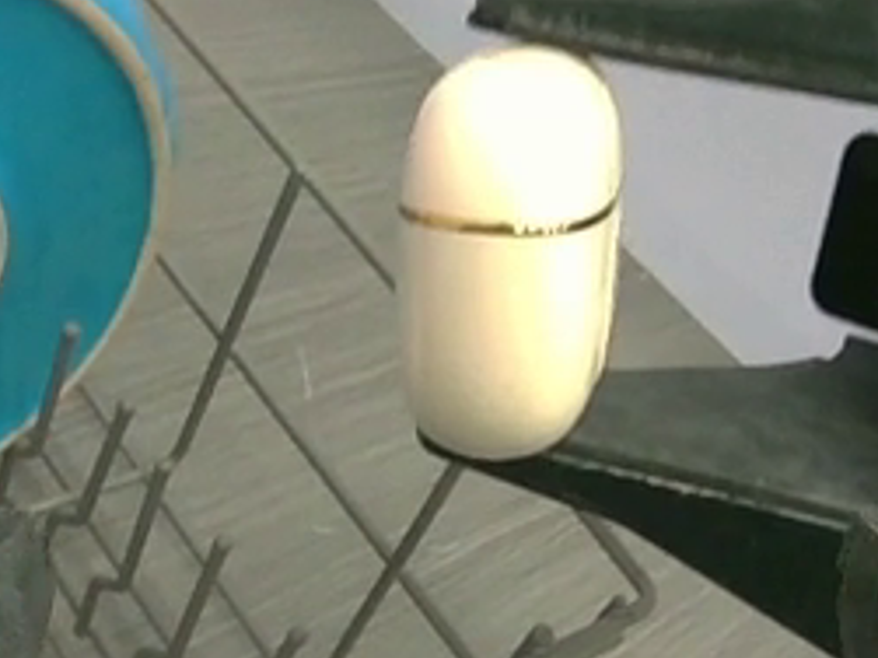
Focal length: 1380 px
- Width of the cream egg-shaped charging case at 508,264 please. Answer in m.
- about 0.023 m
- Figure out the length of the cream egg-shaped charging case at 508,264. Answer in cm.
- about 4.4 cm
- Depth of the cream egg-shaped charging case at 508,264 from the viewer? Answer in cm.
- about 13.9 cm
